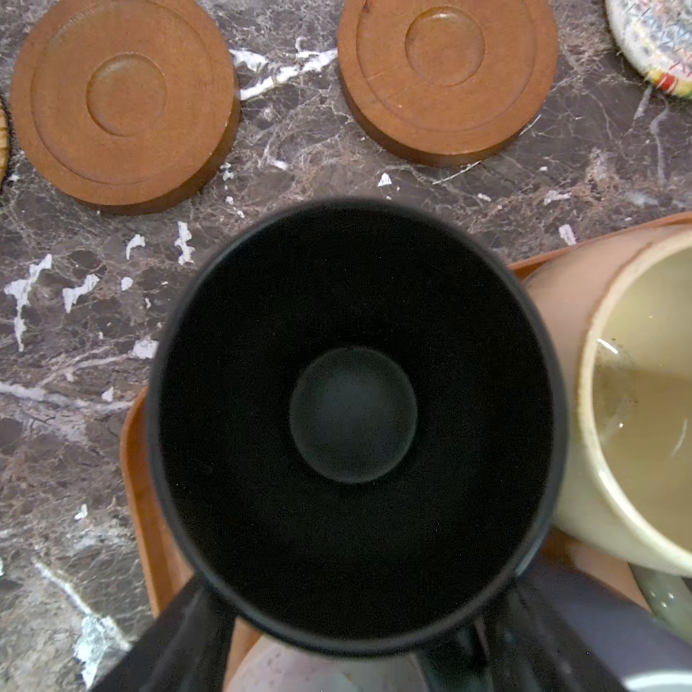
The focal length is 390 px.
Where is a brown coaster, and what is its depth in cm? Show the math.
Position in the image: (126, 99)
Edges: (11, 106), (238, 106)
Span in pixels = 238 - 11 = 227 px
True span ~ 11.0 cm
Distance from the camera = focal length * true span / span in pixels = 390 * 11.0 / 227 = 18.9 cm
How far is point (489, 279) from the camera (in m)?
0.084
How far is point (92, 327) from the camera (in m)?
0.190
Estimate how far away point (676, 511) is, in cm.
12.4
